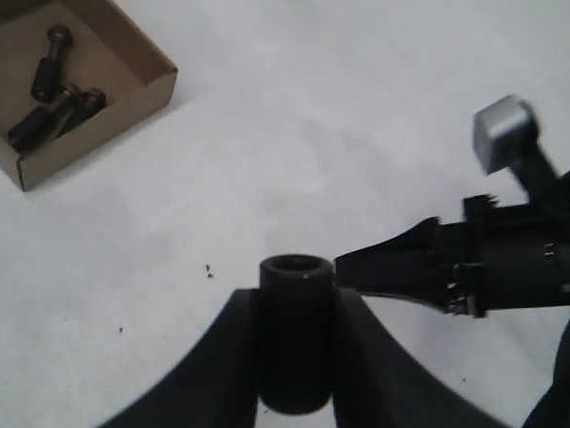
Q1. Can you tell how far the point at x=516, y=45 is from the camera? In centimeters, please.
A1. 70.6 centimeters

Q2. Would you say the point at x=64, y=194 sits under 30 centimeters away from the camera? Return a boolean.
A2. false

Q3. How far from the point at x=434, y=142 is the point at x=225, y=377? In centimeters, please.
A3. 52.7 centimeters

